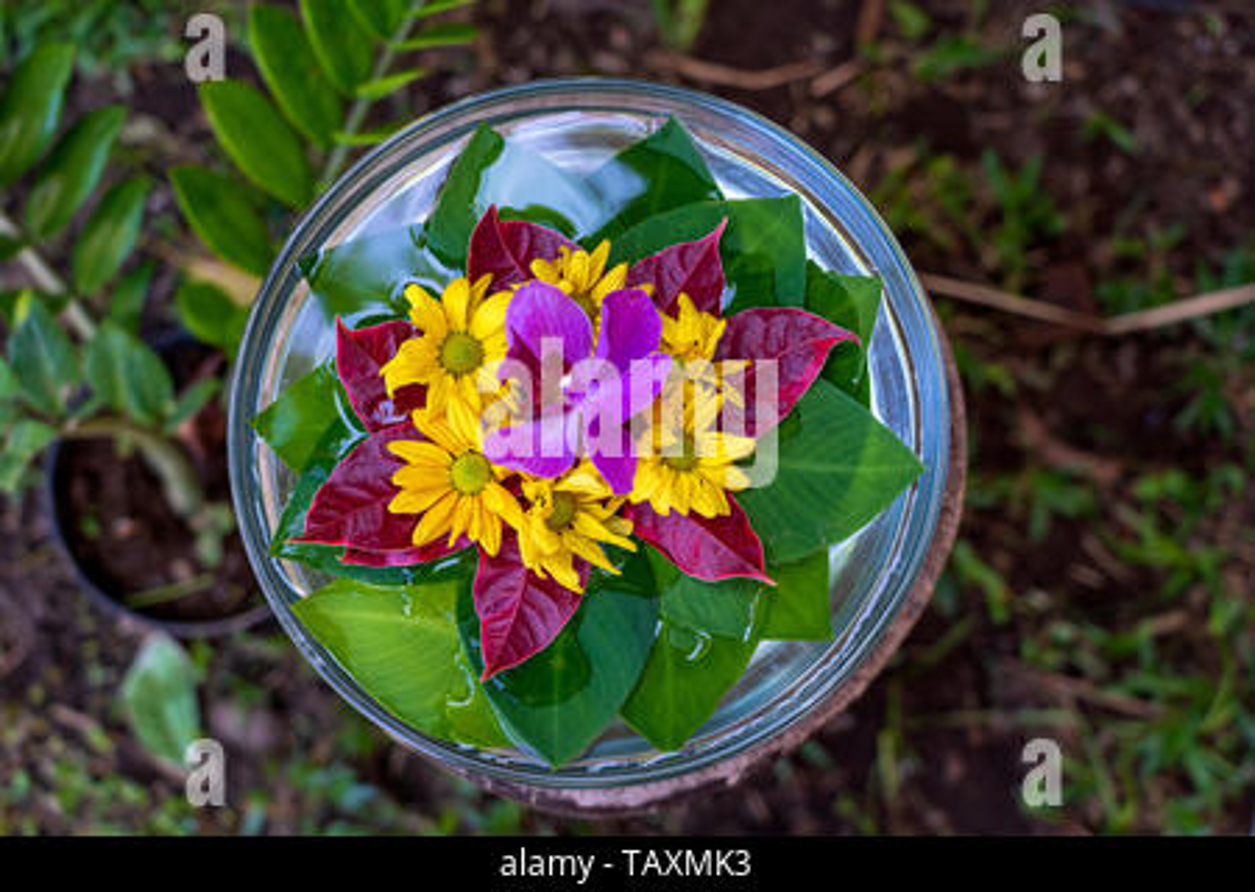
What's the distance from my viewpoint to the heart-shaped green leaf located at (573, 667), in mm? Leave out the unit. 600
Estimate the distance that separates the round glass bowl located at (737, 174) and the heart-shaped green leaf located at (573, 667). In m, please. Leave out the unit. 0.228
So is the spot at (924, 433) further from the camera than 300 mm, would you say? Yes.
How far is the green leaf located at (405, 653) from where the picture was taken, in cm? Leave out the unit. 60.9
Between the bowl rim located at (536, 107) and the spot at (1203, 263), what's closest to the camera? bowl rim located at (536, 107)
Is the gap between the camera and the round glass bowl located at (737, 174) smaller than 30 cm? No.
